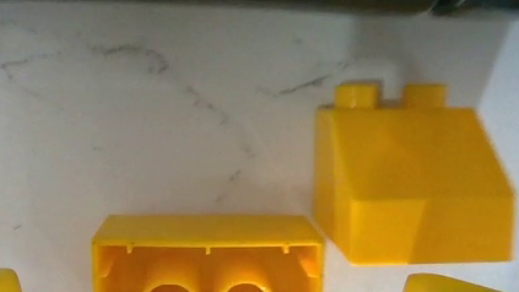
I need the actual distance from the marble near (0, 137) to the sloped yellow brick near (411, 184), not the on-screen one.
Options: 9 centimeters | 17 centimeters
9 centimeters

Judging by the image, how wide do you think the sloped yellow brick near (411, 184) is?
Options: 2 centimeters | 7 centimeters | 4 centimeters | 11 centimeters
4 centimeters

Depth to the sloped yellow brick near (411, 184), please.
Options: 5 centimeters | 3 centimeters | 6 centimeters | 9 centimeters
9 centimeters

